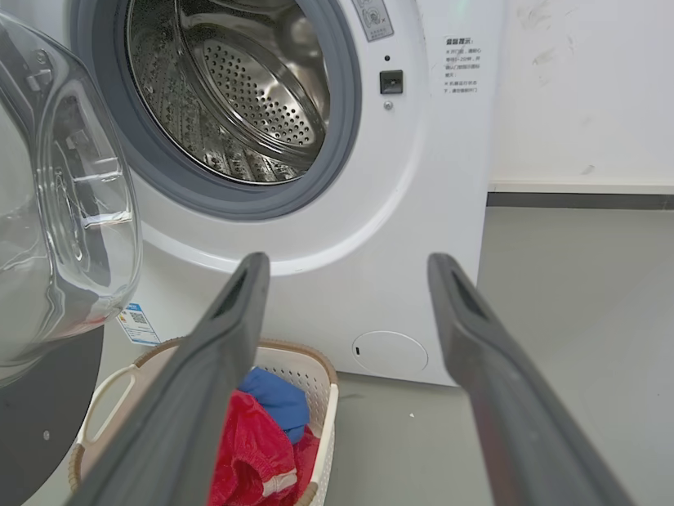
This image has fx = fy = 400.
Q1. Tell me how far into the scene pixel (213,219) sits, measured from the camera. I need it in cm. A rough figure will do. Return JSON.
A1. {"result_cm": 55}

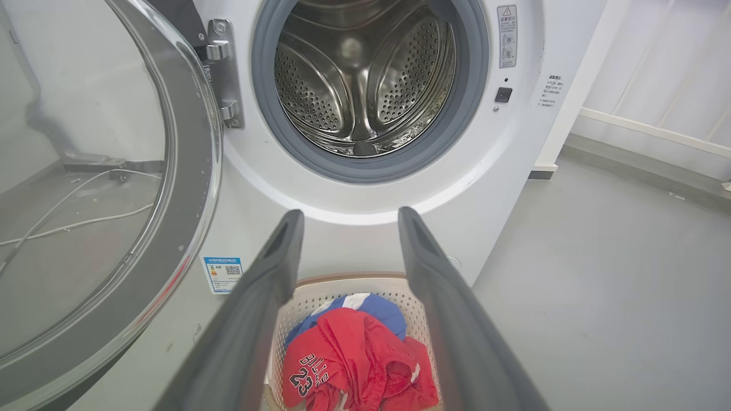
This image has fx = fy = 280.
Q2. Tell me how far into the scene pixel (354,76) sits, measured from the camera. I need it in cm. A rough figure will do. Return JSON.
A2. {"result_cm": 75}

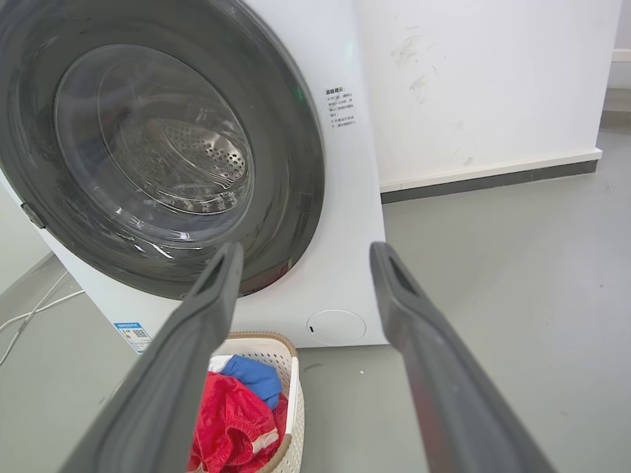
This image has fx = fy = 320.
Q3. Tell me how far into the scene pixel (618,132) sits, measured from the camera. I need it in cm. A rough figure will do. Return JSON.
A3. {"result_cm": 120}

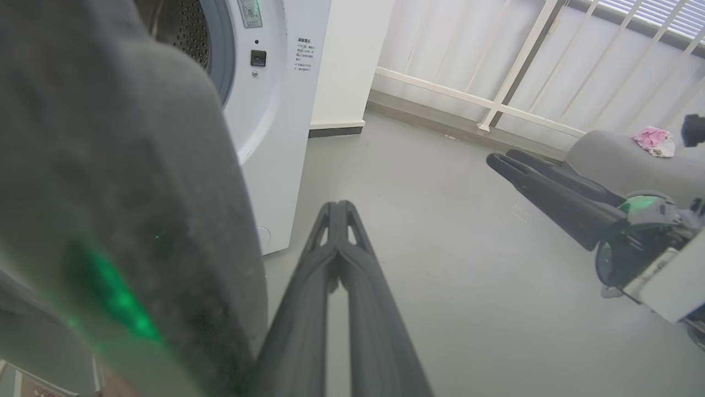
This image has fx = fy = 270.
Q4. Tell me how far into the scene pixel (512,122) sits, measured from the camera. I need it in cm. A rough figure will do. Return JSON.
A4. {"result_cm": 177}

